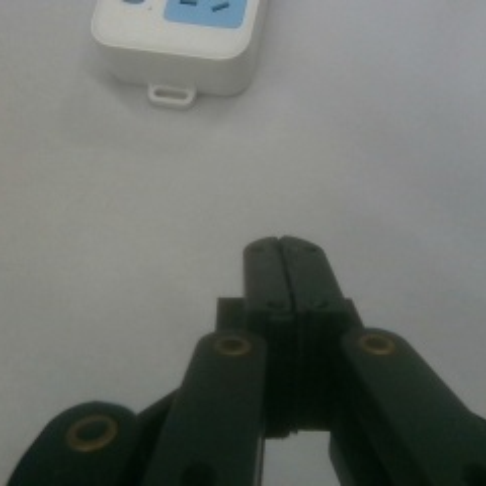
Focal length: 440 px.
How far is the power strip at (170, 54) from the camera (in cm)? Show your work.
Physical size ≈ 6.7 cm
Opposite edges: (104, 54), (256, 54)
Apparent size = 256 - 104 = 152 px
Distance = focal length · physical size / apparent size = 440 · 6.7 / 152 = 19.4 cm
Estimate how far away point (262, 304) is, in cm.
8.6
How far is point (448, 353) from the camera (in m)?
0.175
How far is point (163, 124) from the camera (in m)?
0.207
